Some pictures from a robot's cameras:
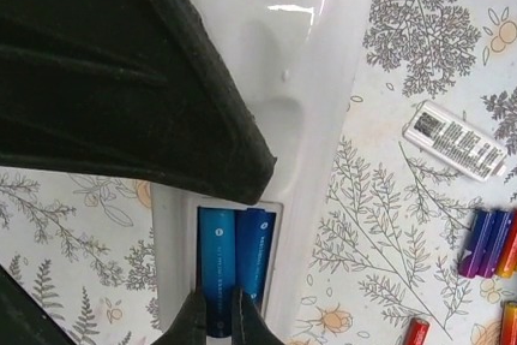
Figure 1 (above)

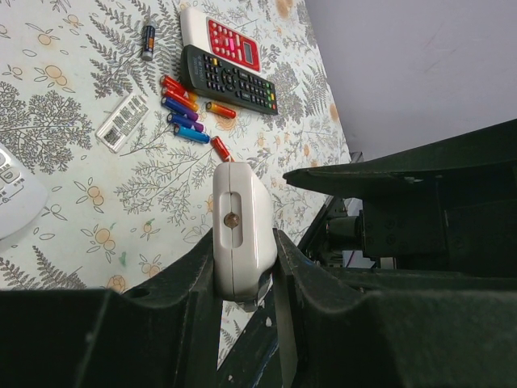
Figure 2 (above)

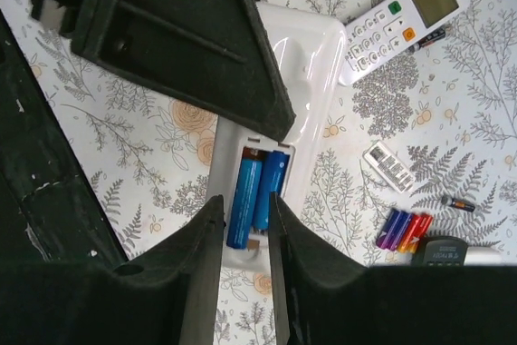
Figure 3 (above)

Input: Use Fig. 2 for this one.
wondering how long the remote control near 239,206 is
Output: 4.7 cm
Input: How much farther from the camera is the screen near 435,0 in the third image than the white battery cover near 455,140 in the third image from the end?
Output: 4.2 cm
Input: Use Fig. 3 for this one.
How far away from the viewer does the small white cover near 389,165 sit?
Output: 35.0 cm
